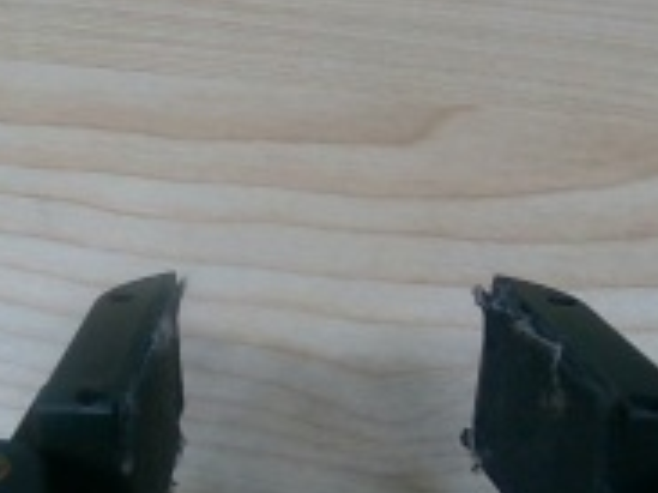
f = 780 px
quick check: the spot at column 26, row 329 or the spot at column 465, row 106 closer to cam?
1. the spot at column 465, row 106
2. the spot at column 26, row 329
2

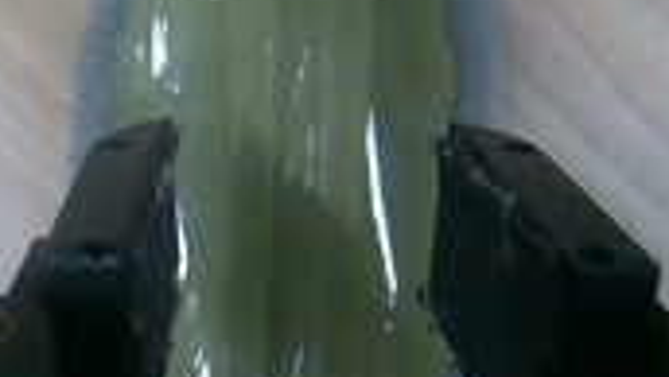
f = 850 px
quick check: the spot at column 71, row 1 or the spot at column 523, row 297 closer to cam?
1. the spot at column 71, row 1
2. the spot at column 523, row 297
2

